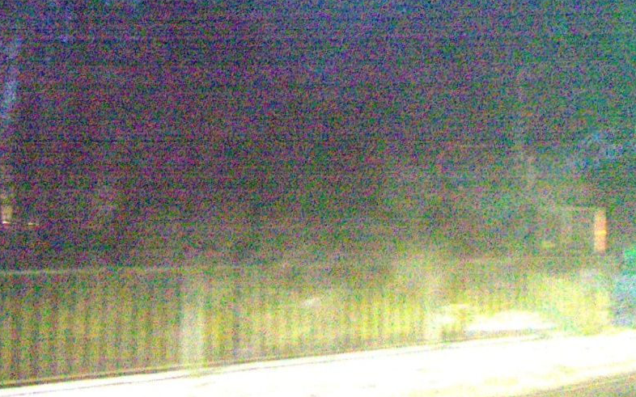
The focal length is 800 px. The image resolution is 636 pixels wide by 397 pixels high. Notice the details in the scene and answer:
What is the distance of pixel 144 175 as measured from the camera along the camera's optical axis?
17253 mm

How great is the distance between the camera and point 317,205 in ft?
67.6

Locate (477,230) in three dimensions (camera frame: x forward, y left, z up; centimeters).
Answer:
(1970, -360, -71)

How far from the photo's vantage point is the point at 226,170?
2645cm

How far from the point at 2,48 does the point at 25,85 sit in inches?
104

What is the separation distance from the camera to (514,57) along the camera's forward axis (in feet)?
99.0

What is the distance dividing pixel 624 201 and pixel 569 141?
18.0ft

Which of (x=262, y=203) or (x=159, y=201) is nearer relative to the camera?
(x=159, y=201)

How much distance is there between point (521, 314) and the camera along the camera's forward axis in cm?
1187

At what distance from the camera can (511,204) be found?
20.4 metres

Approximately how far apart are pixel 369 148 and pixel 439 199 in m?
7.67

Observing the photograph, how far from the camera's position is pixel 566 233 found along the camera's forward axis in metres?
11.5

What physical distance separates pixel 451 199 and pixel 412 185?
130 cm

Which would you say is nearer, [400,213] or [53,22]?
[53,22]

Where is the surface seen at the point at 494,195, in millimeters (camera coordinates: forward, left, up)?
(20181, -4085, 68)

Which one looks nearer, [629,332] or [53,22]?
[629,332]

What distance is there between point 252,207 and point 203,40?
460cm

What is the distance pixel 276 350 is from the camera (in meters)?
11.9

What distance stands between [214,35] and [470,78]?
307 inches

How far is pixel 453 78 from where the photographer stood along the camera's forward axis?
20.4 meters

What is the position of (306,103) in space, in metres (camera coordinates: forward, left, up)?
(16.18, 0.29, 1.81)

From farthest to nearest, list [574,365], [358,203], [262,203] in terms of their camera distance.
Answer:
[358,203] > [262,203] > [574,365]

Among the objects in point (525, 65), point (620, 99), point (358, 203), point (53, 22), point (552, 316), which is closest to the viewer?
point (552, 316)
